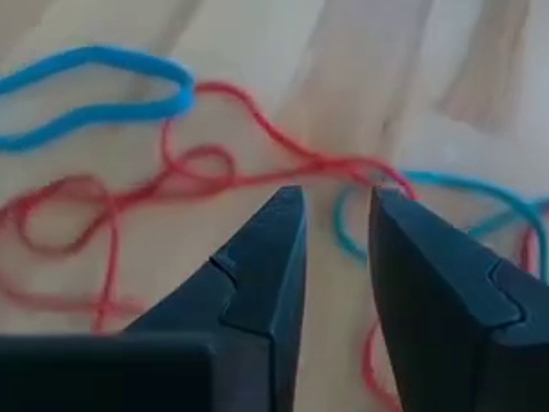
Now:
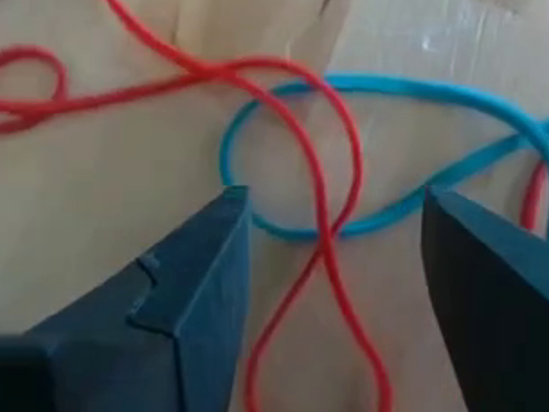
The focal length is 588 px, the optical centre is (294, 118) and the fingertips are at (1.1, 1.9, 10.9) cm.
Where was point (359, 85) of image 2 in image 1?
[412, 177]
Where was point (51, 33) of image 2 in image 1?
[223, 138]
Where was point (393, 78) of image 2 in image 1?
[432, 173]
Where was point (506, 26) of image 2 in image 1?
[498, 145]
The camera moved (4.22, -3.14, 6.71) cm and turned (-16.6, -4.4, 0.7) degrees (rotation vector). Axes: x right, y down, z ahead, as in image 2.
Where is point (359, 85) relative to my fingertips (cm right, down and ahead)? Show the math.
In image 1: (412, 177)
Lens distortion: small
With the camera's turn undone = (412, 177) rotated by (16.6, 4.4, -0.7) degrees = (462, 3)
Disparity in x = 462 - 359 = 103 px
Pixels from centre = 462 - 294 = 168 px
Depth = (focal length · move right - pixels from centre · move ahead) / disparity = (588 · 4.22 - 168 · 6.71) / 103 = (2481.36 - 1127.28) / 103 = 1354.08 / 103 = 13.1 cm
Right of the camera = (x - centre x) · depth / focal length = (359 - 294) · 13.1 / 588 = 1.4 cm
Down from the camera = (y - centre y) · depth / focal length = (85 - 118) · 13.1 / 588 = -0.7 cm
From the fingertips = (right, down, depth) - fingertips = (1.4, -0.7, 13.1) - (1.1, 1.9, 10.9) = (0.3, -2.6, 2.2) cm
Would the fingertips close on that exact spot? no
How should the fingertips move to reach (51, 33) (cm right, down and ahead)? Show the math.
In image 1: (223, 138)
Lens distortion: small
With the camera's turn undone = (223, 138) rotated by (16.6, 4.4, -0.7) degrees = (266, -35)
Disparity in x = 266 - 51 = 215 px
Pixels from centre = 266 - 294 = -28 px
Depth = (focal length · move right - pixels from centre · move ahead) / disparity = (588 · 4.22 - (-28) · 6.71) / 215 = (2481.36 - (-187.88)) / 215 = 2669.24 / 215 = 12.4 cm
Right of the camera = (x - centre x) · depth / focal length = (51 - 294) · 12.4 / 588 = -5.1 cm
Down from the camera = (y - centre y) · depth / focal length = (33 - 118) · 12.4 / 588 = -1.8 cm
From the fingertips = (right, down, depth) - fingertips = (-5.1, -1.8, 12.4) - (1.1, 1.9, 10.9) = (-6.2, -3.7, 1.5) cm
Would the fingertips close on that exact spot? no
